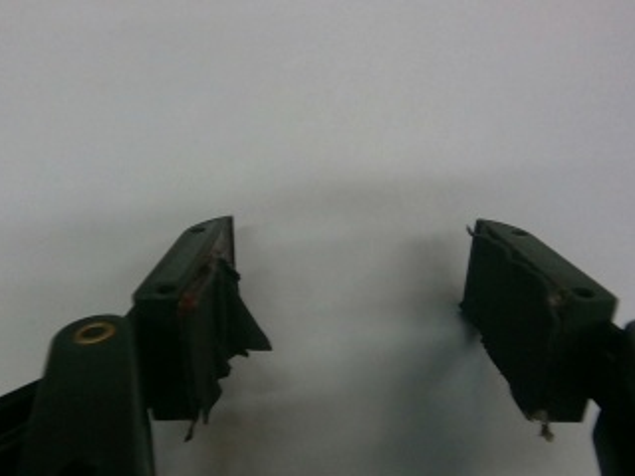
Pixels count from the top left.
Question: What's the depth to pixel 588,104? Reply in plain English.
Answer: The distance from the camera to pixel 588,104 is 149 mm.

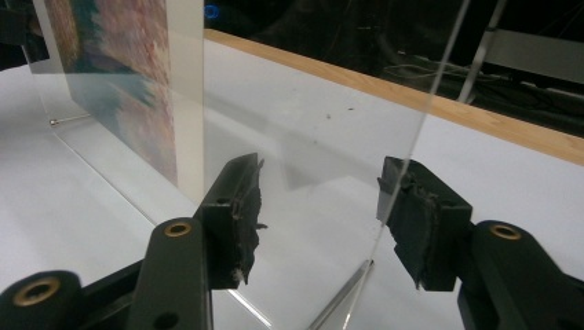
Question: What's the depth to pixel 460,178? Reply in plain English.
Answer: The distance from the camera to pixel 460,178 is 249 mm.

